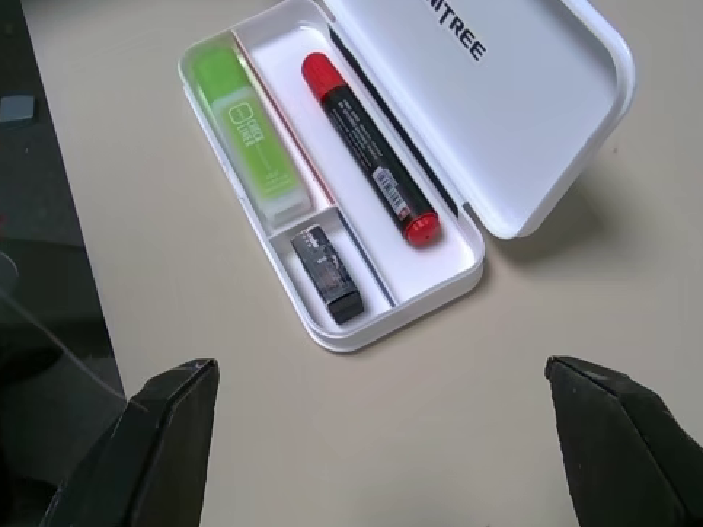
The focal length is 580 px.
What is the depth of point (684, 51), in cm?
27.8
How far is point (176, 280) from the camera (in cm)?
26.8
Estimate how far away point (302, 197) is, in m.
0.271
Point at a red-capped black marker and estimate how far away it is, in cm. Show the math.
Location: (414, 214)
Edge pixels: (355, 158), (384, 138)
Span in the image = sqrt((384 - 355)^2 + (158 - 138)^2) = 35 px
True span ≈ 1.6 cm
Distance from the camera = focal length * true span / span in the image = 580 * 1.6 / 35 = 26.5 cm
